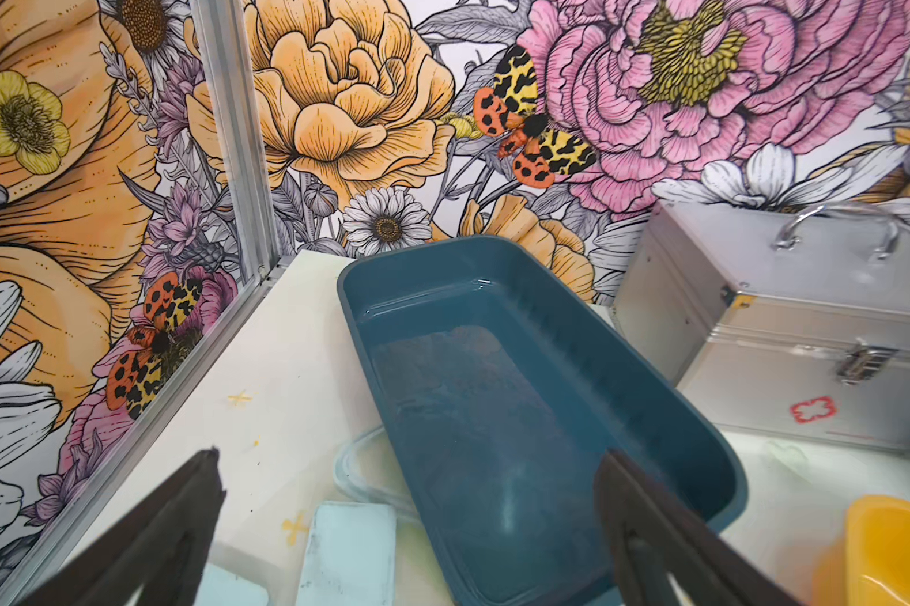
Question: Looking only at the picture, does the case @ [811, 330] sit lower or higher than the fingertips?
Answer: higher

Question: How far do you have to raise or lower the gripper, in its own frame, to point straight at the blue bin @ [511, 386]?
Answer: down: 21.9 centimetres

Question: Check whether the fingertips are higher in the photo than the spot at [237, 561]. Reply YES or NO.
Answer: YES

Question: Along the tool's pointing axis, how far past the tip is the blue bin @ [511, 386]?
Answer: around 25.0 centimetres

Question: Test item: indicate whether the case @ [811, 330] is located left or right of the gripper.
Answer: right

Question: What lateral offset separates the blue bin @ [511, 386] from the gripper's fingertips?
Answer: right: 10.6 centimetres

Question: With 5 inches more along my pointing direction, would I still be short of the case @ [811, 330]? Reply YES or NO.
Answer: YES

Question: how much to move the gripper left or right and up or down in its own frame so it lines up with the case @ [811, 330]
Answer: right: 32.6 centimetres; down: 10.8 centimetres

